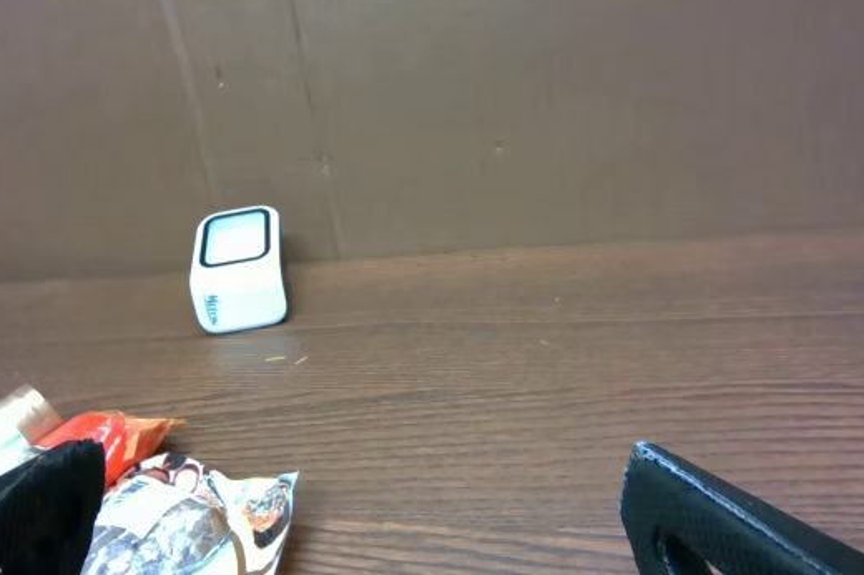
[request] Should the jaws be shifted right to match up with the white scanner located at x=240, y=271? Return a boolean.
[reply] false
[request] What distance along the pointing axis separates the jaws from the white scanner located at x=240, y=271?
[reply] 40.3cm
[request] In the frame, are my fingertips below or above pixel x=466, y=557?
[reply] above
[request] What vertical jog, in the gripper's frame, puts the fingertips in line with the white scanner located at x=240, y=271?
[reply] down: 14.4cm
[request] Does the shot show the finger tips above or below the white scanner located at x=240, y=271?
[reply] below
